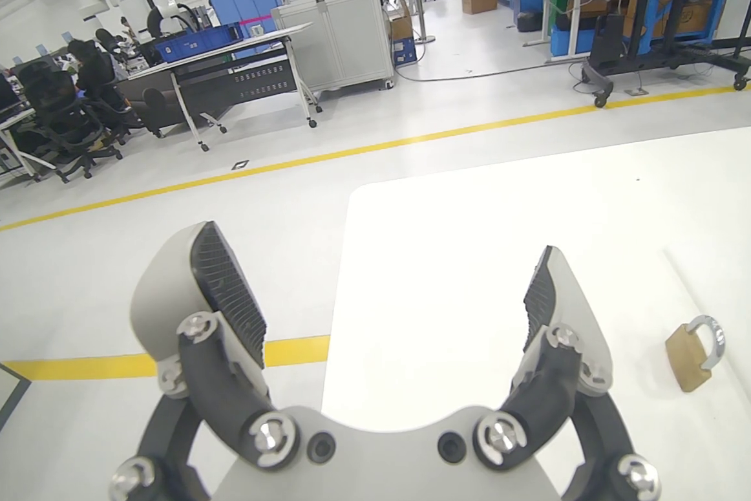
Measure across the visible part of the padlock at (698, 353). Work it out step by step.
Physical size ≈ 4.2 cm
Endpoints: (683, 324), (710, 376)
Size in pixels = √((710 - 683)² + (376 - 324)²) = 59 px
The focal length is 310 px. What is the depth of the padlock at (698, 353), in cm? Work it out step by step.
Depth = focal length · physical size / size in pixels = 310 · 4.2 / 59 = 22.1 cm
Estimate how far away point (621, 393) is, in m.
0.24
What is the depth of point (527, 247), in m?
0.37
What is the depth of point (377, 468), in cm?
5.5
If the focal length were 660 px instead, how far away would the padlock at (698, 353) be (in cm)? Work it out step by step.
Depth = focal length · physical size / size in pixels = 660 · 4.2 / 59 = 47.0 cm
